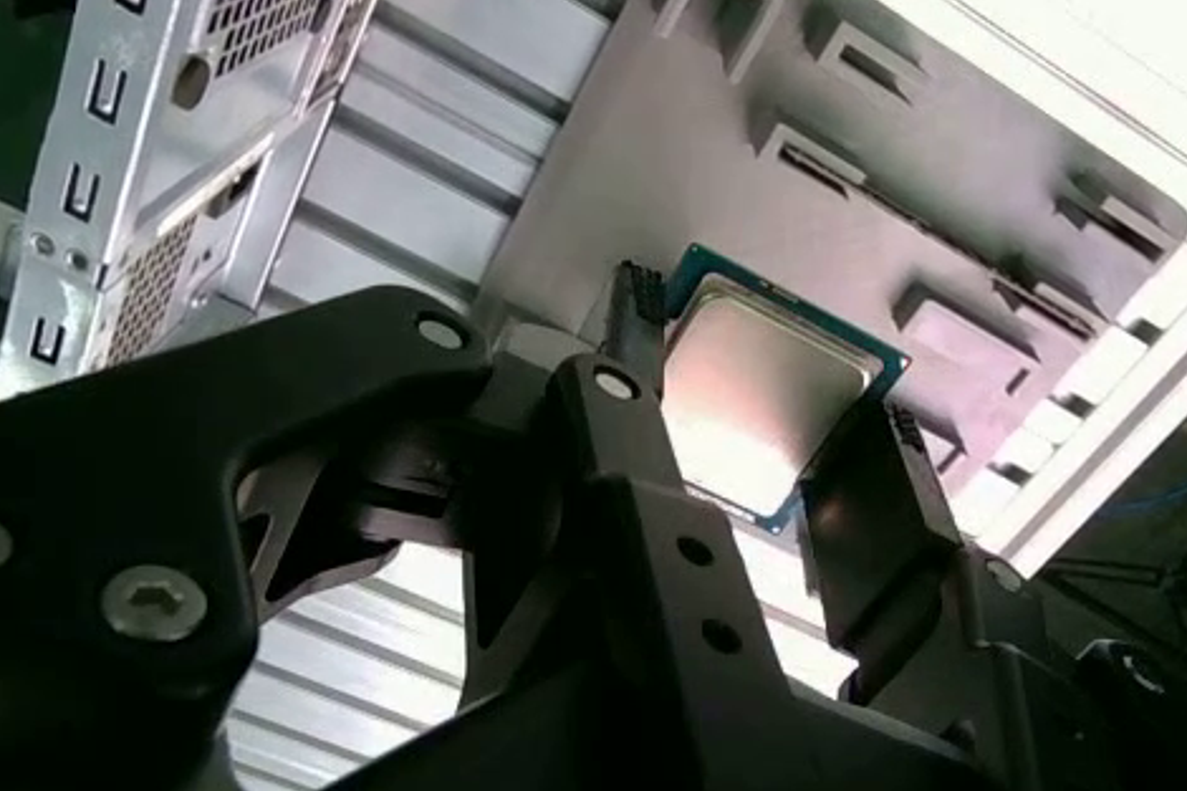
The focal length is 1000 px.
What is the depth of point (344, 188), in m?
0.368
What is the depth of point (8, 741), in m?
0.061
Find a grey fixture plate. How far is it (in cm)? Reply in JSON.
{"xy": [763, 117], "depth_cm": 34.7}
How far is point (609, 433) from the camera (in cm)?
10.3
